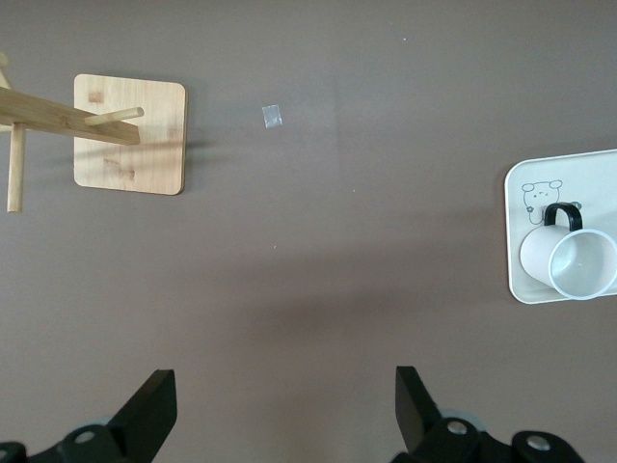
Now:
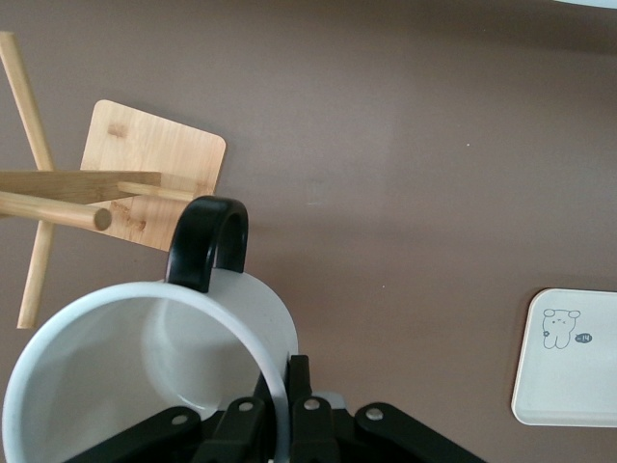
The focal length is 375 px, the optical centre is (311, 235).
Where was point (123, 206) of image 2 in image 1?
[114, 161]
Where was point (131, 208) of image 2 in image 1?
[120, 162]
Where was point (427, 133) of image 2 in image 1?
[362, 37]
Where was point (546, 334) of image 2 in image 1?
[530, 209]
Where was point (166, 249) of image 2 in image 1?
[156, 191]
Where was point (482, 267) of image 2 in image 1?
[447, 154]
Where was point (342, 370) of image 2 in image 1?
[333, 277]
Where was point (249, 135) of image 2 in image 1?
[203, 77]
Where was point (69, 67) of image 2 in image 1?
[49, 54]
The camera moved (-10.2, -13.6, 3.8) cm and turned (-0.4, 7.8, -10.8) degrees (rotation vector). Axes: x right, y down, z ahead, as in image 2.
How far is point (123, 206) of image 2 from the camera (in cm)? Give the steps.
Same point in image 1: (114, 161)
Lens distortion: small
Corrected for the turn = (114, 161) rotated by (0.4, -7.8, 10.8) degrees = (63, 108)
Shift in y = 108 − 206 = -98 px
Pixels from centre = 108 − 235 = -127 px
Depth = (focal length × move down − pixels from centre × move ahead) ÷ shift = (375 × (-13.6) − (-127) × 3.8) ÷ (-98) = (-5100 − (-482.6)) ÷ (-98) = -4617.4 ÷ (-98) = 47.1 cm
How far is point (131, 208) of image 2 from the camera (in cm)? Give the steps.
Same point in image 1: (120, 162)
Lens distortion: small
Corrected for the turn = (120, 162) rotated by (0.4, -7.8, 10.8) degrees = (70, 111)
Shift in y = 111 − 208 = -97 px
Pixels from centre = 111 − 235 = -124 px
Depth = (focal length × move down − pixels from centre × move ahead) ÷ shift = (375 × (-13.6) − (-124) × 3.8) ÷ (-97) = (-5100 − (-471.2)) ÷ (-97) = -4628.8 ÷ (-97) = 47.7 cm
